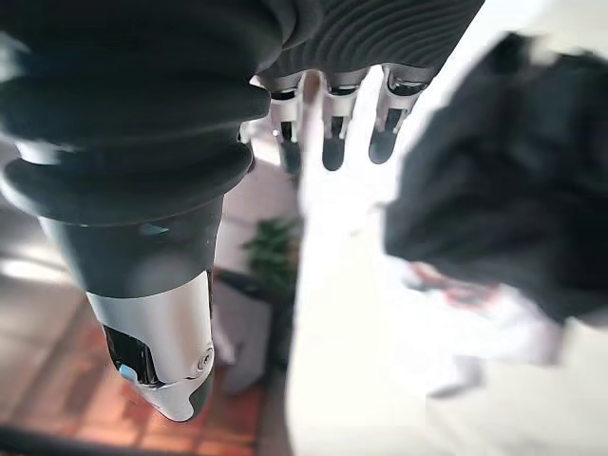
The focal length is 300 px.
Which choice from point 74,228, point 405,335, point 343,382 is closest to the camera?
point 74,228

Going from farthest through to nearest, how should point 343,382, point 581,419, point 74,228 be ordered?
1. point 343,382
2. point 581,419
3. point 74,228

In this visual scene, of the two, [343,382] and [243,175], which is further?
[343,382]

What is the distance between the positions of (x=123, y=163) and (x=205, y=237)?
0.025 metres

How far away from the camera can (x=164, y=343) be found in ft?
0.270

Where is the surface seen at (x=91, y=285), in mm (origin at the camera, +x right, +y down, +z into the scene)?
(-47, 10, 71)

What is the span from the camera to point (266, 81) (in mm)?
127

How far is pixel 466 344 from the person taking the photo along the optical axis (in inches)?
13.85

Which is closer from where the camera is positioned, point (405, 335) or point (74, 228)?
point (74, 228)

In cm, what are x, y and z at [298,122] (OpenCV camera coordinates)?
(0.5, -6.3, 15.8)

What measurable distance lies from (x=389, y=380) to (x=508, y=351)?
0.724ft

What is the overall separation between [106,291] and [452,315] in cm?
39.3

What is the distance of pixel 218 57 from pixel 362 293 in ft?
1.827

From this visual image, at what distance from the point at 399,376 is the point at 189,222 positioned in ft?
1.587

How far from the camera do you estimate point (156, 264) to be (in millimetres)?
70

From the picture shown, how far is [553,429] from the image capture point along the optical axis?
0.293 m

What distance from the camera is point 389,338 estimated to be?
19.07 inches

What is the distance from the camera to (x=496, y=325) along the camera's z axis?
0.314 meters

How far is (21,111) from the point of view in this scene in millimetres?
46

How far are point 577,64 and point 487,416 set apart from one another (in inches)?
13.85

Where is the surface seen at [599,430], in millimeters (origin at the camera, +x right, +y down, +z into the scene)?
(284, 172, 265)

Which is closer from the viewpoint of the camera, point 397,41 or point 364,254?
point 397,41

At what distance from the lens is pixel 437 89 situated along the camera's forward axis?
0.432m
